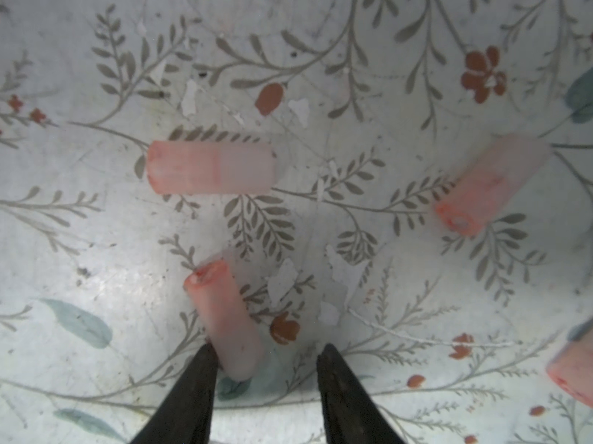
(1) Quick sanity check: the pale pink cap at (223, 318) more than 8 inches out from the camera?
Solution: no
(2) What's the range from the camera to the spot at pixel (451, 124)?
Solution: 4 inches
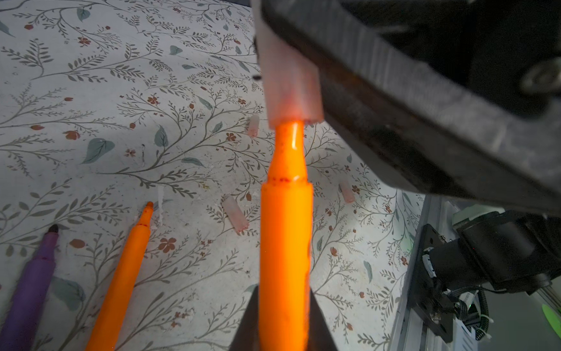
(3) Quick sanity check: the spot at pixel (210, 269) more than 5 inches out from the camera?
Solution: yes
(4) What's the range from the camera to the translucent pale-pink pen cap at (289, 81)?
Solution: 2 inches
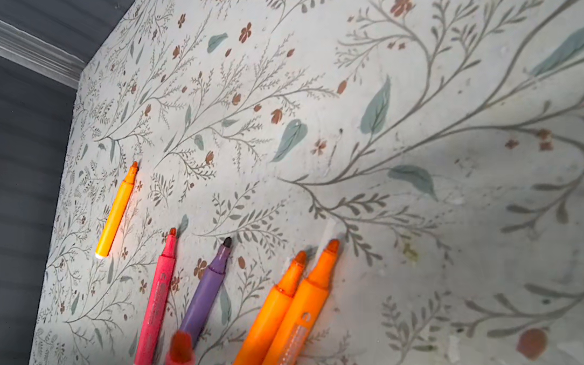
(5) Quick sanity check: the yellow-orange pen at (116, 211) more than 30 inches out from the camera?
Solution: no
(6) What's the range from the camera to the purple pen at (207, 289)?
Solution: 10 inches
